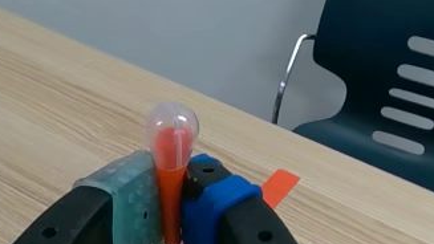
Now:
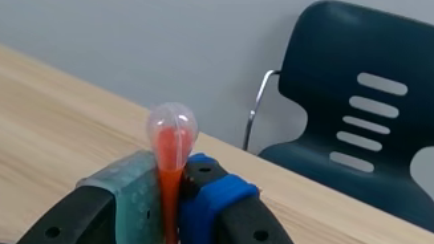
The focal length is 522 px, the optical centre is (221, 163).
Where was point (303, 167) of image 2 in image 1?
[341, 149]
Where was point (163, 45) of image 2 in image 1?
[179, 7]
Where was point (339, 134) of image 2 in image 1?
[383, 110]
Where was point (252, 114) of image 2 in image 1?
[282, 86]
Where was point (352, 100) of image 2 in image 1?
[401, 69]
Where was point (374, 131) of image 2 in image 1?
[426, 107]
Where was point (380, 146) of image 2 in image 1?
[432, 124]
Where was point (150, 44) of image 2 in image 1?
[163, 6]
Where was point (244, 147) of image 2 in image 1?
[274, 122]
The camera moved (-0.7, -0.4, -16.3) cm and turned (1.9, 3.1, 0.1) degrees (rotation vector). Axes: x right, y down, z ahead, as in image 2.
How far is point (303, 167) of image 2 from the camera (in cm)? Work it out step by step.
In image 1: (341, 149)
Lens distortion: small
Without the rotation = (341, 149) rotated by (-1.9, -3.1, -0.1) degrees = (312, 166)
Parallax in x = 312 - 303 = 9 px, too small to triangulate
Depth by eye ≈ 122.2 cm
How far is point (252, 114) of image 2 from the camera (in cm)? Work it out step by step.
In image 1: (282, 86)
Lens distortion: small
Without the rotation = (282, 86) rotated by (-1.9, -3.1, -0.1) degrees = (253, 104)
Parallax in y = 104 - 114 = -10 px
Pixels from centre = 104 - 163 = -59 px
Depth = (focal length · move down - pixels from centre · move ahead) / parallax = (522 · (-0.4) - (-59) · (-16.3)) / (-10) = (-208.8 - 961.7) / (-10) = -1170.5 / (-10) = 117.0 cm
